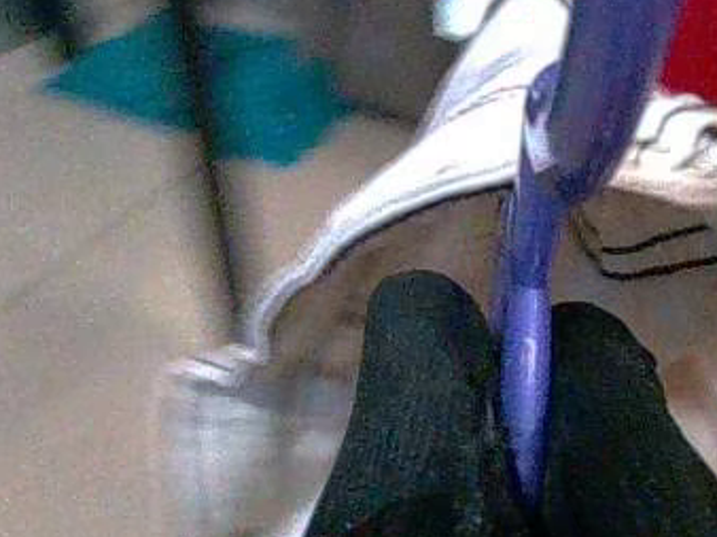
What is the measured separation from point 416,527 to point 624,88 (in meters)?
0.036

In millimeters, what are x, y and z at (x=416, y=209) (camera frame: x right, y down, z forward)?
(8, -8, 121)

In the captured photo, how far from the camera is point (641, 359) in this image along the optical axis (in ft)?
0.262

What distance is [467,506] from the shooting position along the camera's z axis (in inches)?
2.46

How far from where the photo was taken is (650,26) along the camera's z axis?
6.1cm

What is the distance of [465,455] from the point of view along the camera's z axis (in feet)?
0.217

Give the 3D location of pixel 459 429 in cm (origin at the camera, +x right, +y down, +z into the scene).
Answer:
(0.8, 1.3, 6.8)

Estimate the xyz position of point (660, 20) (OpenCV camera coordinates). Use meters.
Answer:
(0.022, -0.018, 0.061)

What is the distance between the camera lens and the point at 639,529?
0.061m

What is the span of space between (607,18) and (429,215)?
0.070 meters

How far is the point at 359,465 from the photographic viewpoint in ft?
0.221

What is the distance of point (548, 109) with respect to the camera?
0.072m

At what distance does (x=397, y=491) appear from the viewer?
0.063 meters

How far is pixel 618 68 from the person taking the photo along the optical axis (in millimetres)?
62
